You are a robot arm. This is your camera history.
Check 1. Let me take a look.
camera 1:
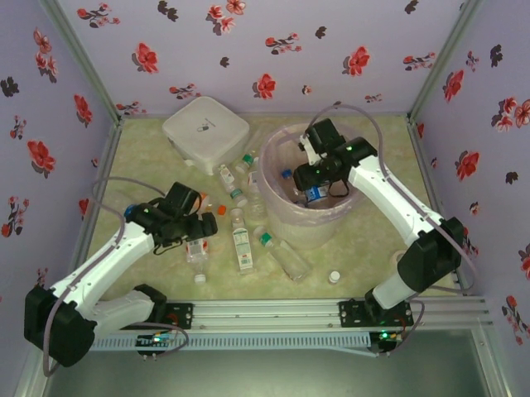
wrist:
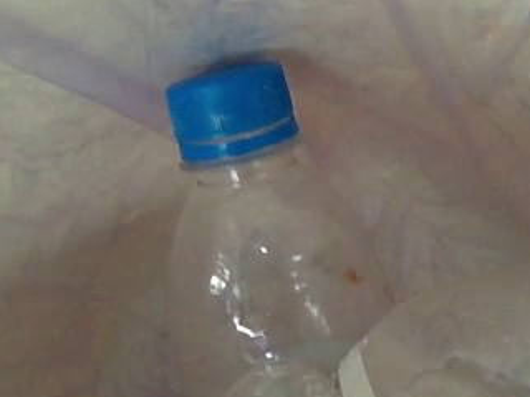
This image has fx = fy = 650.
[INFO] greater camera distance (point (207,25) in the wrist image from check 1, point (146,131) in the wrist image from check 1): Point (146,131) in the wrist image from check 1
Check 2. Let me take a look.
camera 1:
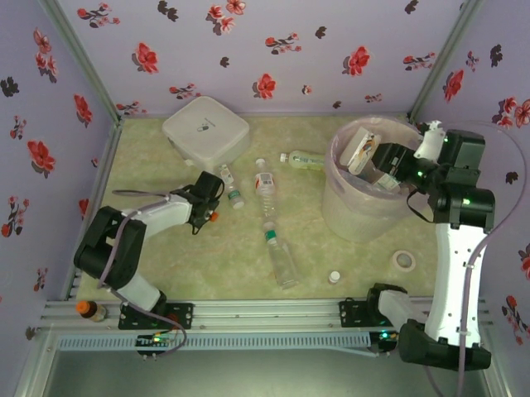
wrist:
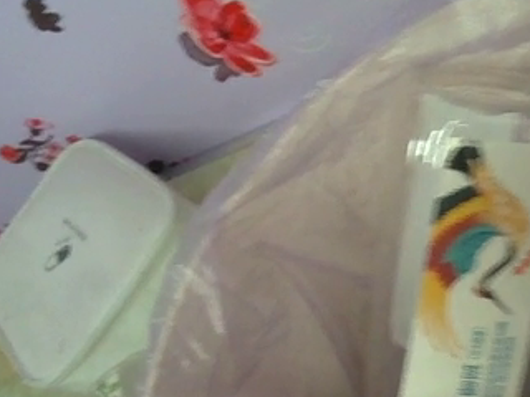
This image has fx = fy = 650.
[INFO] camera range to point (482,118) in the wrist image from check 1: 16.3 cm
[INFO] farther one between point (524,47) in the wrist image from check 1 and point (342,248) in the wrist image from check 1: Point (342,248) in the wrist image from check 1
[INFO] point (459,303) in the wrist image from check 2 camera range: 20.8 cm
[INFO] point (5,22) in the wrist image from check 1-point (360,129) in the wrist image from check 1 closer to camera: Point (5,22) in the wrist image from check 1
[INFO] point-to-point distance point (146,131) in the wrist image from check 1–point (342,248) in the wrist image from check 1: 6.3 cm
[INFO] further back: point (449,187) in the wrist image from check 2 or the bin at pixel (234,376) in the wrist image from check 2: The bin at pixel (234,376) in the wrist image from check 2
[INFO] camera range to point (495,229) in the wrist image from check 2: 19.8 cm
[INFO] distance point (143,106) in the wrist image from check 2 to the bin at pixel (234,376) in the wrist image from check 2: 57.2 cm
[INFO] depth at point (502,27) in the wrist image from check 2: 21.8 cm
